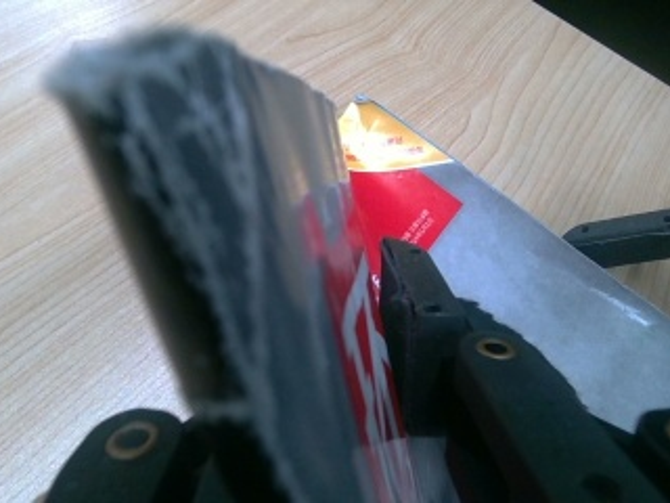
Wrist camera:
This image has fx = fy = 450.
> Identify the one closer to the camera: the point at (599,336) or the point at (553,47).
the point at (599,336)
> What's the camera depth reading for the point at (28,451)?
about 4.9 inches
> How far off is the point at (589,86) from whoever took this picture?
about 10.8 inches
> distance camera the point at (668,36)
about 12.3 inches
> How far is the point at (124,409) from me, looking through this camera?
about 5.3 inches
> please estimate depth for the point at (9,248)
about 5.9 inches
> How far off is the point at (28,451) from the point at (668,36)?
about 16.3 inches
